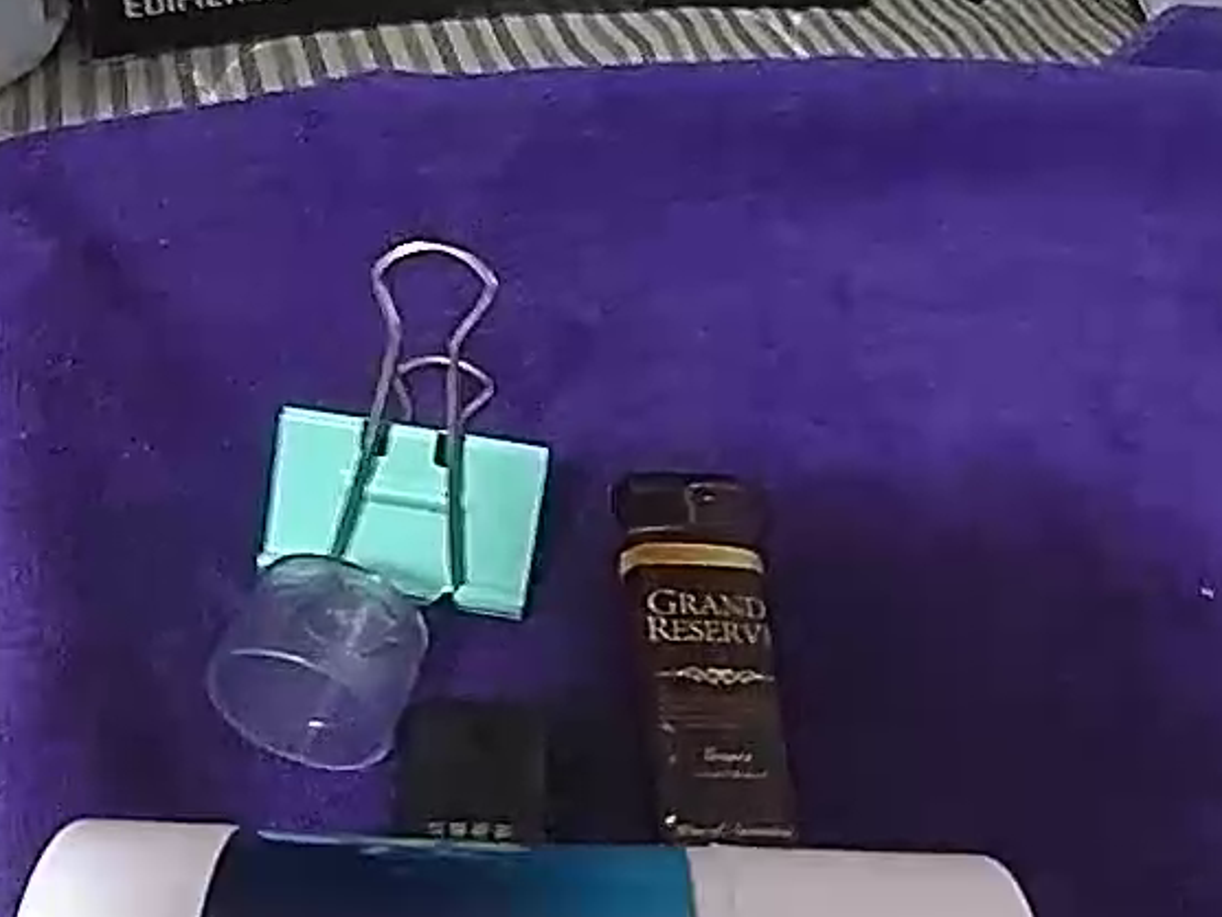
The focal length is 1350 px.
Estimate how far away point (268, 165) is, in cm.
22.6
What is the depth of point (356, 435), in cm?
20.1
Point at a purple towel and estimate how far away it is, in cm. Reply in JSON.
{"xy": [988, 323], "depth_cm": 25.9}
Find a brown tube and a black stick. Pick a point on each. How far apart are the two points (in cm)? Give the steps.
Brown tube: at (714, 663), depth ≈ 19.6 cm
Black stick: at (472, 773), depth ≈ 18.2 cm
Difference across the image ≈ 3.8 cm
Depth difference = 19.6 - 18.2 = 1.4 cm
Total distance = sqrt(difference across the image^2 + depth difference^2) = sqrt(3.8^2 + 1.4^2) = 4.0 cm
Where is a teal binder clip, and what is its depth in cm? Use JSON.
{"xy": [417, 510], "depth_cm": 20.4}
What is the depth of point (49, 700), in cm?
16.1
